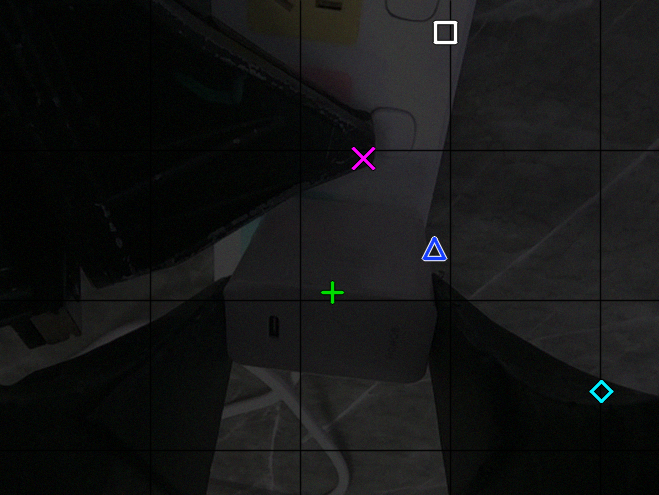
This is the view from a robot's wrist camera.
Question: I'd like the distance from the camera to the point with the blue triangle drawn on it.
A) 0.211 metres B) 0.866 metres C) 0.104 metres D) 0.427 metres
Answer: A

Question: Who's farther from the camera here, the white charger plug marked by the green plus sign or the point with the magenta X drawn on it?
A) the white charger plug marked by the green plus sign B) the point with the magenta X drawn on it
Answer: B

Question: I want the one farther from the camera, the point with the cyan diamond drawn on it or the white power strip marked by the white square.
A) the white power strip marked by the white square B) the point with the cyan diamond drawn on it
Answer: A

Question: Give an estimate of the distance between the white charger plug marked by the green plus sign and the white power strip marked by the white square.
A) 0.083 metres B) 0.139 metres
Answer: A

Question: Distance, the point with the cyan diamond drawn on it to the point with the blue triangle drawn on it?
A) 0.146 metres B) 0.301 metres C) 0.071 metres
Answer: A

